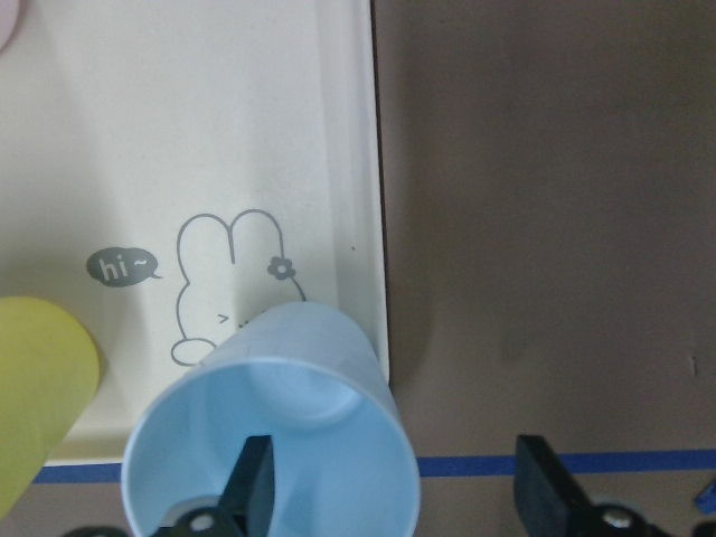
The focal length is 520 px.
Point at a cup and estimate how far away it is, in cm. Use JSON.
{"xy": [297, 377], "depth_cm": 21.6}
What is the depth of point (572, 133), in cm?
19.4
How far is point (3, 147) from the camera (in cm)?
19.5
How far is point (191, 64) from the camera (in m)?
0.188
